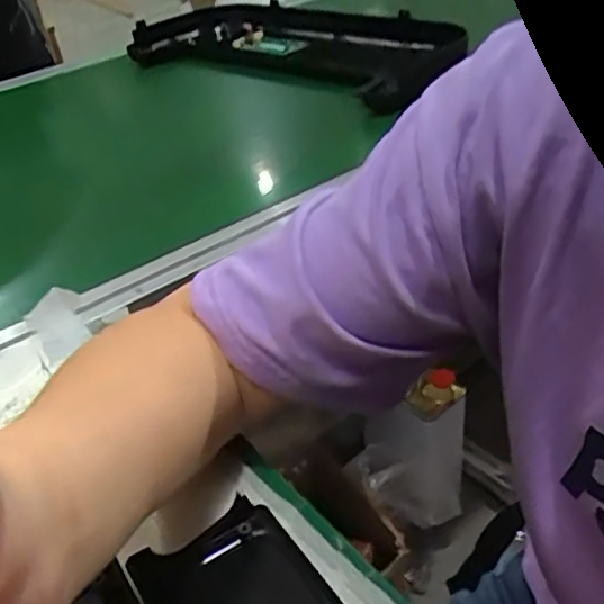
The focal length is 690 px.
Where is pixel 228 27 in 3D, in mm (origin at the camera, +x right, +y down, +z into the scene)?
(-104, -391, 985)

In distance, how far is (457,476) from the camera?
3.893ft

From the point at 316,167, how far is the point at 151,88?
424 millimetres

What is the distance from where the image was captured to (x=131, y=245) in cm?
97.5

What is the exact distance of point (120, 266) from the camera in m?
0.993

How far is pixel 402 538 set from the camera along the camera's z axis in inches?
37.24

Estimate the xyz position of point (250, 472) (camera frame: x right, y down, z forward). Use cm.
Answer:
(-2.7, 9.0, 36.2)

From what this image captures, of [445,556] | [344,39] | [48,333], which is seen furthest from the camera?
[445,556]

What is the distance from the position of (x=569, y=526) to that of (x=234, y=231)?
1.155ft

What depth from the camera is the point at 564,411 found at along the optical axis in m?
0.278

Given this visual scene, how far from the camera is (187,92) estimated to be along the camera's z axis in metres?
0.932

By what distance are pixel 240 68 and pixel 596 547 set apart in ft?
2.603

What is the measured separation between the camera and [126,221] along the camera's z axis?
94.6 centimetres

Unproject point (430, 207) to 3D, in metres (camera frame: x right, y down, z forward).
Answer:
(0.051, -0.038, 0.274)

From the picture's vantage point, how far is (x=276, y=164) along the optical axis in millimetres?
1197

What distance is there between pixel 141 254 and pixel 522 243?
2.686ft

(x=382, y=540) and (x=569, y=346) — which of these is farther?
(x=382, y=540)

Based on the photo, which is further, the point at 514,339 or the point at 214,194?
the point at 214,194

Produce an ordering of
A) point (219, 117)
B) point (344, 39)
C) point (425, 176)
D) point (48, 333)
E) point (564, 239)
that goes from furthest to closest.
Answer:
point (219, 117) > point (344, 39) > point (48, 333) > point (425, 176) > point (564, 239)

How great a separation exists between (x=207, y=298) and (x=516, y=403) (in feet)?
0.496

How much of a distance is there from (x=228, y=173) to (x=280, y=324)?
2.822 ft

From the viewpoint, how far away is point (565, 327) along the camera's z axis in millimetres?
264
